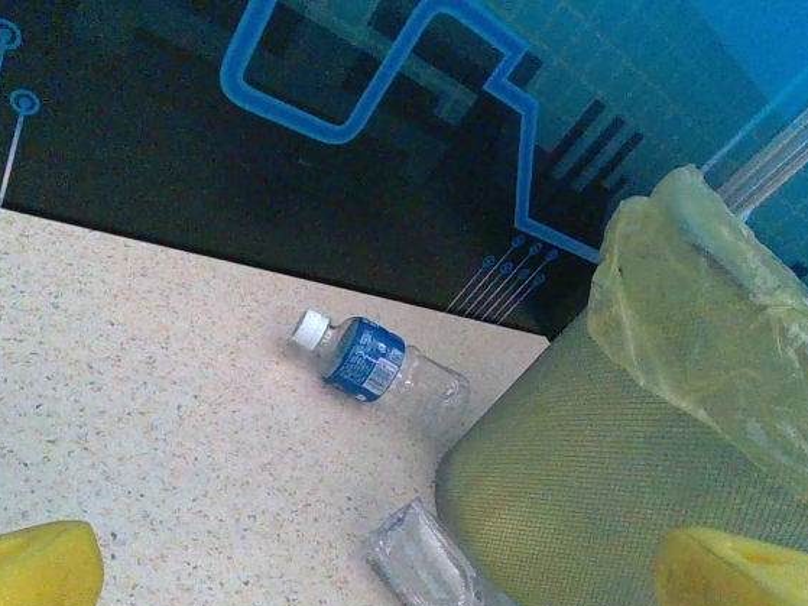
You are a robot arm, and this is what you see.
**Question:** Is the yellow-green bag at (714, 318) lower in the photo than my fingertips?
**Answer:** No.

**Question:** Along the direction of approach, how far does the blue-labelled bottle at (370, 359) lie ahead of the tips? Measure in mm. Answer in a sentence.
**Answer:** Counting only the direction the gripper points, the blue-labelled bottle at (370, 359) is ahead of the jaw tips by 341 millimetres.

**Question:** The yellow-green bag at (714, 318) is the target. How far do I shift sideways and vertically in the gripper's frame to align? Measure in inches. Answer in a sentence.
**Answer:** The alignment correction needed for the yellow-green bag at (714, 318) in the end effector's frame is 6.8 inches to the right and 1.7 inches down.

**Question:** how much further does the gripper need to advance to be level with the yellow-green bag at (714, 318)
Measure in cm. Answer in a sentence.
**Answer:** The axial distance from the jaws to the yellow-green bag at (714, 318) is 19.7 centimetres.

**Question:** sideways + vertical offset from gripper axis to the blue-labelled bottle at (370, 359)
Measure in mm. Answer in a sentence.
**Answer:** To center the blue-labelled bottle at (370, 359) on the tool axis, the gripper moves 5 millimetres to the left and 147 millimetres down.

